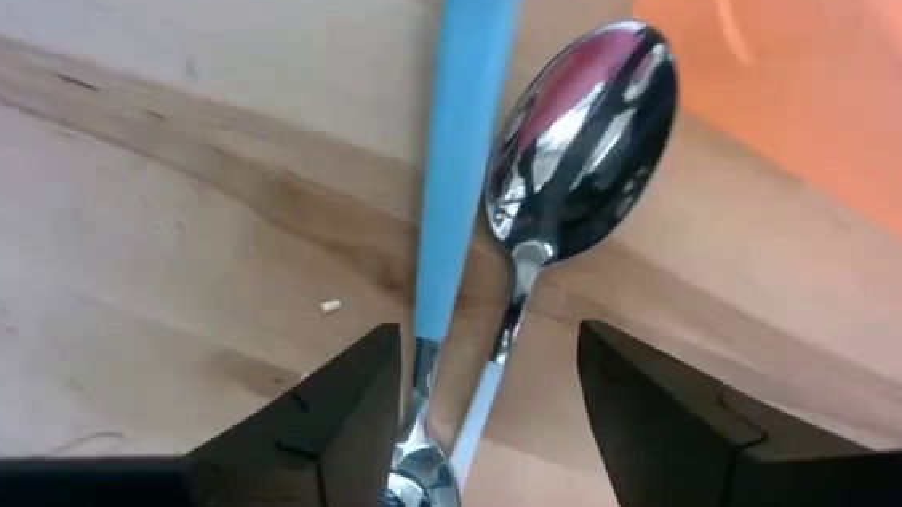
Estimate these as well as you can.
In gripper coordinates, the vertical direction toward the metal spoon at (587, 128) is up.
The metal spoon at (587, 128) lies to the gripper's right.
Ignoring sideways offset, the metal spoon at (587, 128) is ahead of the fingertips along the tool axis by 0.009 meters.
